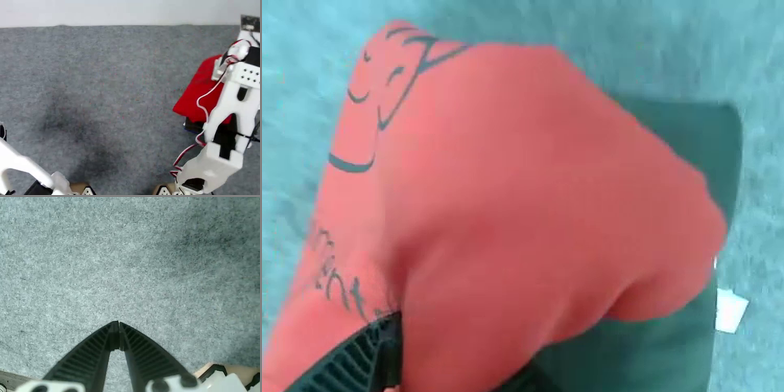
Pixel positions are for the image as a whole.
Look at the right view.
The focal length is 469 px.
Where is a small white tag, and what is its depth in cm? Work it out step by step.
Position in the image: (733, 309)
Opposite edges: (730, 333), (733, 293)
Span in pixels = sqrt((733 - 730)^2 + (333 - 293)^2) = 40 px
Real span ≈ 2.3 cm
Depth = focal length * real span / span in pixels = 469 * 2.3 / 40 = 27.0 cm
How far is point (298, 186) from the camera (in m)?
0.254
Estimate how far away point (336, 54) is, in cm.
25.0
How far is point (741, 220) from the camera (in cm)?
26.1
